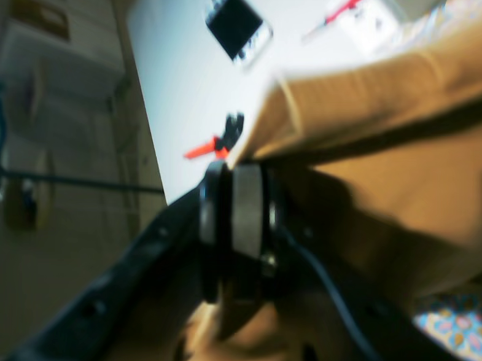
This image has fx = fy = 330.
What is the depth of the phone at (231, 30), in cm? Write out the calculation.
Real size ≈ 11.7 cm
Edge pixels: (218, 42), (253, 10)
Size in pixels = √((253 - 218)² + (42 - 10)²) = 47 px
Distance from the camera = focal length × real size / size in pixels = 330 × 11.7 / 47 = 82.1 cm
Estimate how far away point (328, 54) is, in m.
0.59
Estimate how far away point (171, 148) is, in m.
0.98
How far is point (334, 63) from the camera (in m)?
0.58
